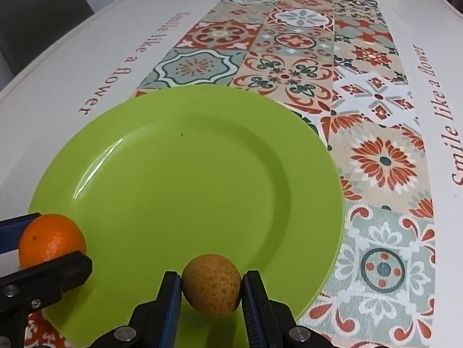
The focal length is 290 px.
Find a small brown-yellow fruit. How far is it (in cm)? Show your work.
Pixel: (212, 285)
Opposite edges: (211, 253), (211, 317)
Size in the image = 317 - 253 = 64 px
Actual size ~ 2.7 cm
Depth = focal length * actual size / size in the image = 290 * 2.7 / 64 = 12.2 cm
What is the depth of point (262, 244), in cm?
16.9
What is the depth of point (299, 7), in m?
0.383
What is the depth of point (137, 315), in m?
0.091
